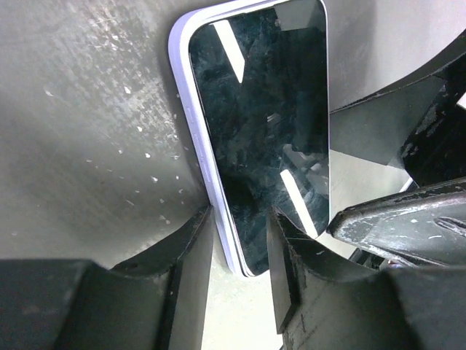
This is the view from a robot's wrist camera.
- What's the along-axis gap between the gripper tips and the phone seen at 248,60?
- About 1.4 inches.
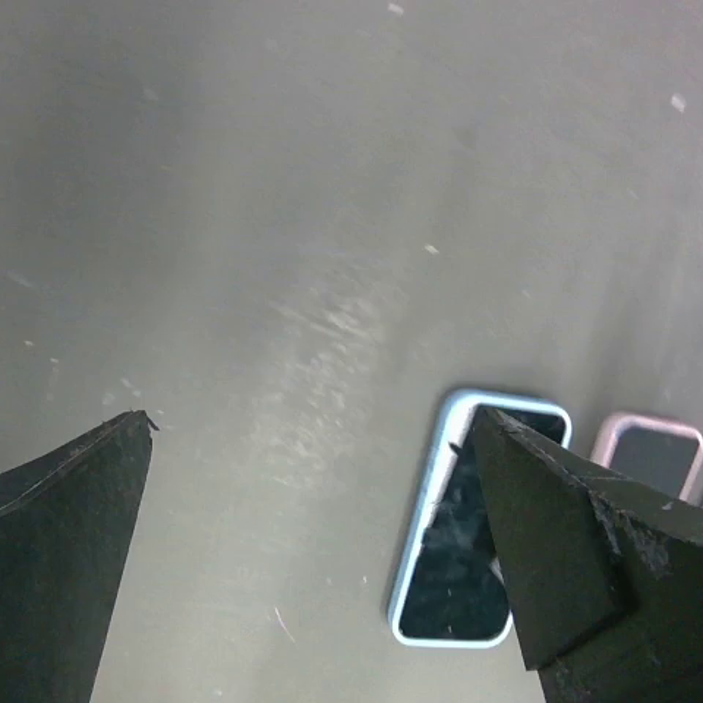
- What's the along-axis gap between the gripper tips and the phone seen at 450,596?
- About 0.9 inches.
